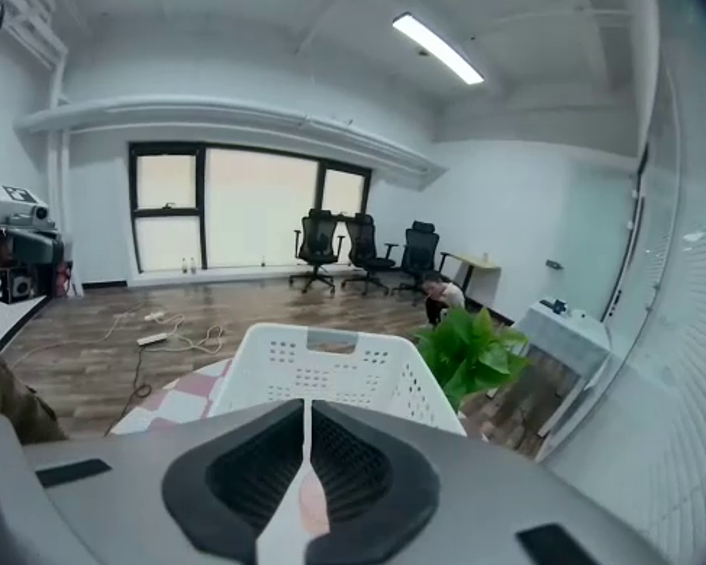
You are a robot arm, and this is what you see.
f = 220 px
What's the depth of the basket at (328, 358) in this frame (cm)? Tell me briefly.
The basket at (328, 358) appears at a camera distance of 33.8 centimeters.
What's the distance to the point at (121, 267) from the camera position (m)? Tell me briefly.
The depth of the point at (121, 267) is 1.799 meters.
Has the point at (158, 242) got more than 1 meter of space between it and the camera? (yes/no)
yes
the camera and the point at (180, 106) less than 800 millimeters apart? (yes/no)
no
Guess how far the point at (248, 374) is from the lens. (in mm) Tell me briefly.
The point at (248, 374) appears at a camera distance of 267 millimeters.
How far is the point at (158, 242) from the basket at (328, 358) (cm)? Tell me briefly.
The real-world distance between the point at (158, 242) and the basket at (328, 358) is approximately 315.9 centimeters.
